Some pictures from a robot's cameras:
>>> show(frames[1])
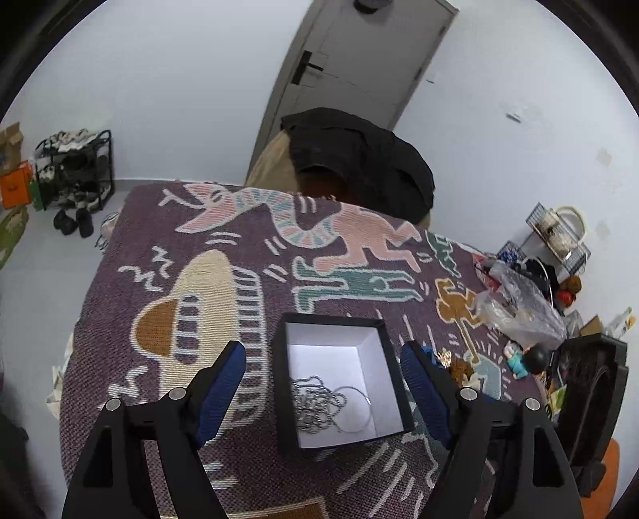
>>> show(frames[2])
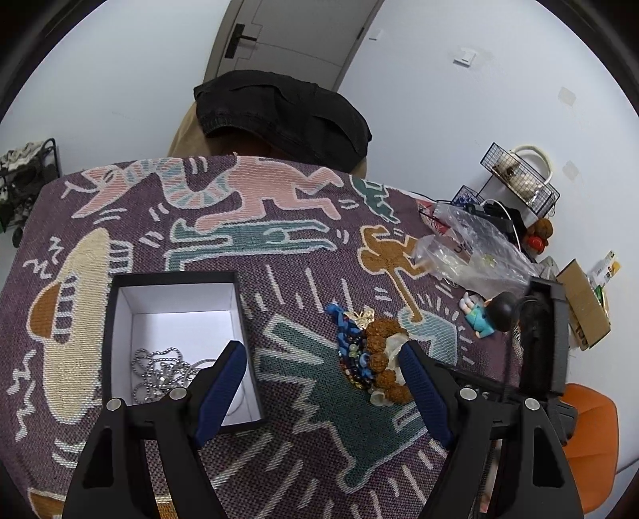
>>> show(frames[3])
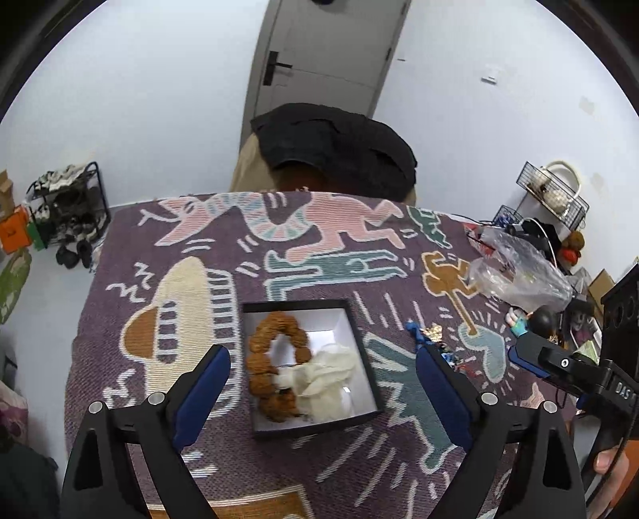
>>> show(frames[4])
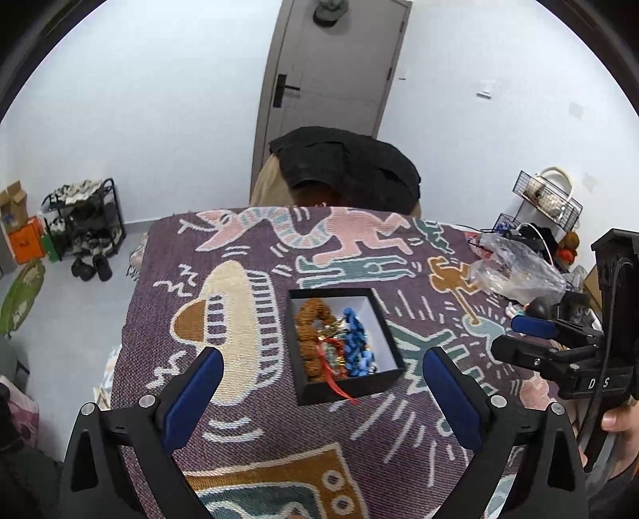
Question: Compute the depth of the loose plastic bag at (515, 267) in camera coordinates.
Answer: about 0.452 metres

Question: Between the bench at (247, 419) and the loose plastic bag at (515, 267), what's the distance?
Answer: about 0.610 metres

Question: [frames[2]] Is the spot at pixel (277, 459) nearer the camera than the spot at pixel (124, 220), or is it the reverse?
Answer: the spot at pixel (277, 459)

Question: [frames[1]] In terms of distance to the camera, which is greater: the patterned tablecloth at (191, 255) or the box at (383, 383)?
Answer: the patterned tablecloth

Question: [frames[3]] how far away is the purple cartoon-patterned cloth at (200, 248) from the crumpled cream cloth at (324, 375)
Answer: about 0.250 metres

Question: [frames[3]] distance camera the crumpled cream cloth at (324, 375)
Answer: about 0.195 metres

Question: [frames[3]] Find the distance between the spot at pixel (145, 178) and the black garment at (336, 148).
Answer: about 1.415 metres

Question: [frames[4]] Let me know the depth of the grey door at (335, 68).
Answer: about 1.169 metres

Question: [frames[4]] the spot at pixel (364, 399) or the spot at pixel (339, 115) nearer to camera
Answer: the spot at pixel (364, 399)

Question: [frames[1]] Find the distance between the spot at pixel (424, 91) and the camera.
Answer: about 1.178 metres

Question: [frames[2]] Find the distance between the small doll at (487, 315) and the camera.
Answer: about 0.323 metres

